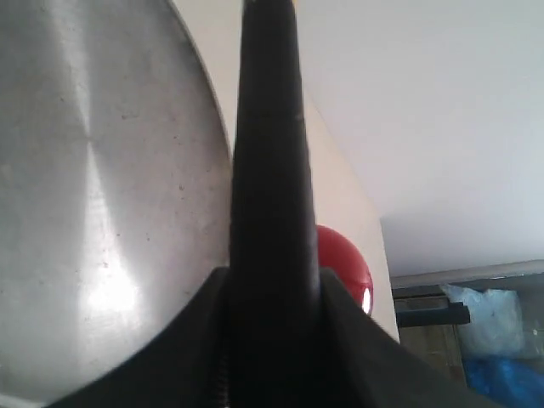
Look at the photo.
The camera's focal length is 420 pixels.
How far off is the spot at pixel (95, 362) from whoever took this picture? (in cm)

15.0

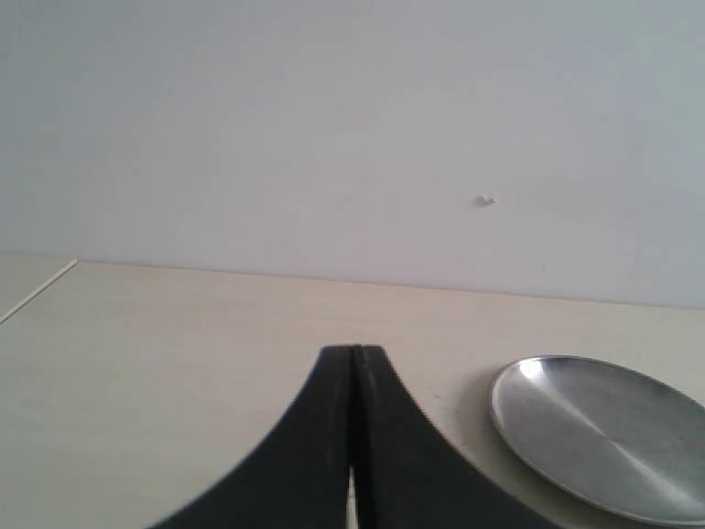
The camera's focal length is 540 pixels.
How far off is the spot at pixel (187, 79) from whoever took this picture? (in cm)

60.8

